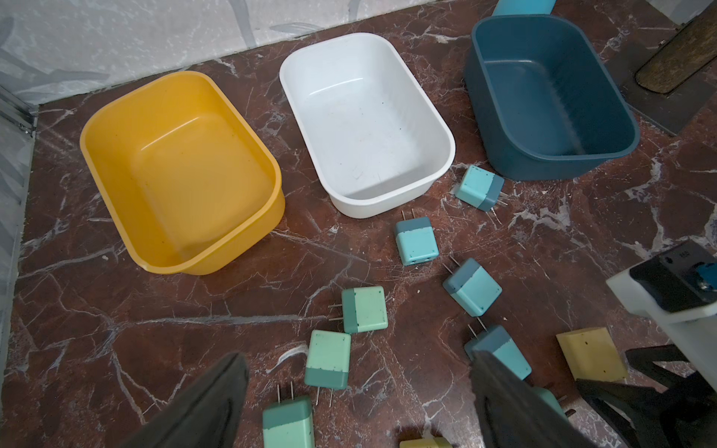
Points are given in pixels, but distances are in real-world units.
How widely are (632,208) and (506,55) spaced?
28.5 centimetres

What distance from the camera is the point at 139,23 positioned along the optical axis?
392 millimetres

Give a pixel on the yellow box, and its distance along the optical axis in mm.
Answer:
(182, 170), 346 mm

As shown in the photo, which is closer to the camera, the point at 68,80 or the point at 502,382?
the point at 502,382

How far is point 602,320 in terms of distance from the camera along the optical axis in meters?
0.28

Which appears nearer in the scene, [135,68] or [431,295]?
[431,295]

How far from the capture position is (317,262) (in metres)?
0.30

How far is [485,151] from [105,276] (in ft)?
1.67

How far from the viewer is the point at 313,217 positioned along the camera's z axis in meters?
0.33

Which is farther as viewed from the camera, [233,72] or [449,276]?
[233,72]

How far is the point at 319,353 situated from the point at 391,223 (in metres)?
0.16

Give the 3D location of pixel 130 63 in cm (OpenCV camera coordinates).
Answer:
(-38.8, -25.5, 42.8)

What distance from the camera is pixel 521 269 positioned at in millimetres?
302

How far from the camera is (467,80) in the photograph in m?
0.40

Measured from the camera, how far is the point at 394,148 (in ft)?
1.19

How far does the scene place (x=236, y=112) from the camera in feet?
0.99

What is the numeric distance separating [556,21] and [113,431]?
727 mm

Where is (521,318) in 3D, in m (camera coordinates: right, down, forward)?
(0.184, 0.101, 0.282)
